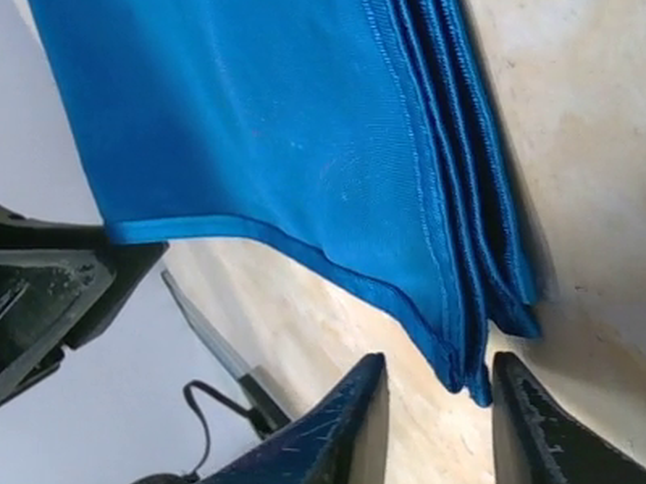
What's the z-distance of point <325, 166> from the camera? That's 186 millimetres.
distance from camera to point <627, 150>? It's 87 millimetres away.
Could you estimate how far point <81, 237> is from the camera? Roughly 333 millimetres.
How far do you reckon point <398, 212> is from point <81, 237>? About 213 millimetres.
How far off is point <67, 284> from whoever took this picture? It's 295 millimetres away.
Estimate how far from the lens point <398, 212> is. The depth is 158 millimetres.
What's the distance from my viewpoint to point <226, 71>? 211 millimetres.
